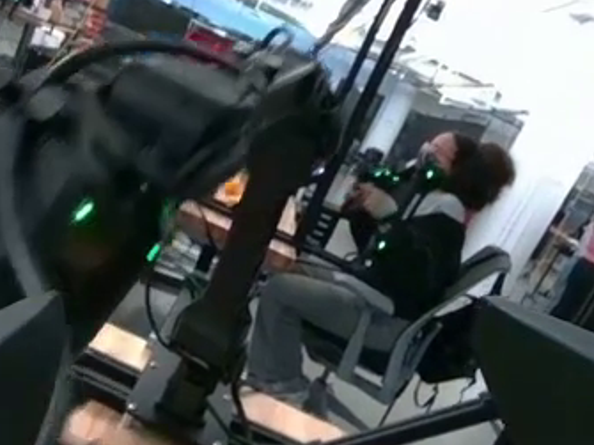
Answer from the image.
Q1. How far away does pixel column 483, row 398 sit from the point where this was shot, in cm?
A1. ~66 centimeters

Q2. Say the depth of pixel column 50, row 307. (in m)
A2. ~0.09 meters

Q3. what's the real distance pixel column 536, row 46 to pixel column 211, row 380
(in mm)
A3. ~4855 millimeters

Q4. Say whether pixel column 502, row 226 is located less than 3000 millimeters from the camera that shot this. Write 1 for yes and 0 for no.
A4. 0

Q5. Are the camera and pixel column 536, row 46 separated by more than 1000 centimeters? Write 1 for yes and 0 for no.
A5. 0

